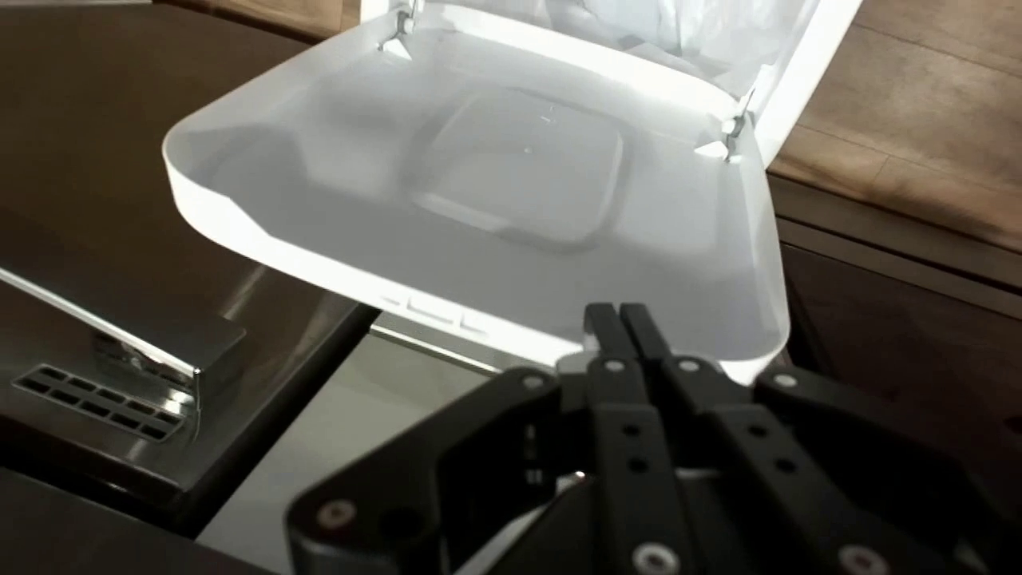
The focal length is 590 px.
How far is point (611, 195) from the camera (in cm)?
32.4
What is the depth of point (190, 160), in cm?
23.5
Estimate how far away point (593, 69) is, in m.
0.45
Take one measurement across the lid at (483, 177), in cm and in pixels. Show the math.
Real size ≈ 26.7 cm
Edges: (222, 98), (780, 268)
Apparent size = √((780 - 222)² + (268 - 98)²) = 583 px
